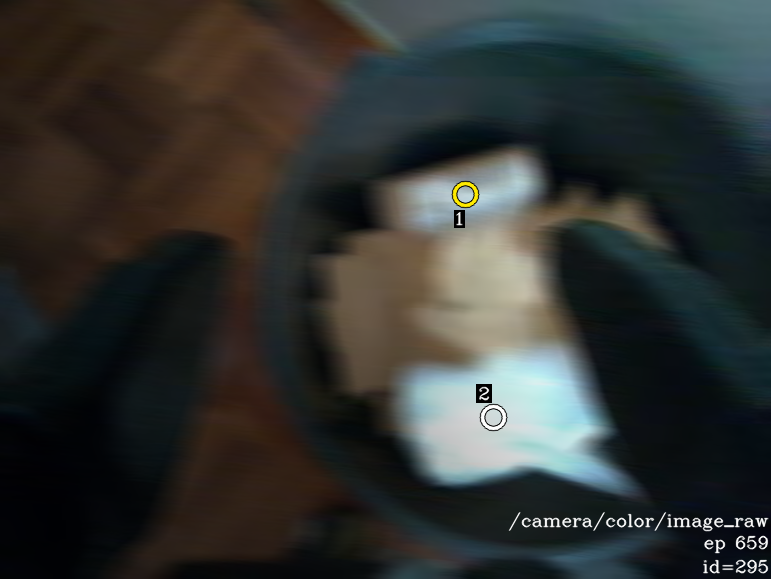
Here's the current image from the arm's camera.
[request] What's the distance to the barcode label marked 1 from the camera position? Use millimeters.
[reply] 350 mm
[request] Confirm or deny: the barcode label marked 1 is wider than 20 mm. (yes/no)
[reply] yes
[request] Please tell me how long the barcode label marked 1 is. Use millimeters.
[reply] 90 mm
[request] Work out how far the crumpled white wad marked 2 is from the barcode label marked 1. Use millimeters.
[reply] 157 mm
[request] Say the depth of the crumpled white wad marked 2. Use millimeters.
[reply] 296 mm
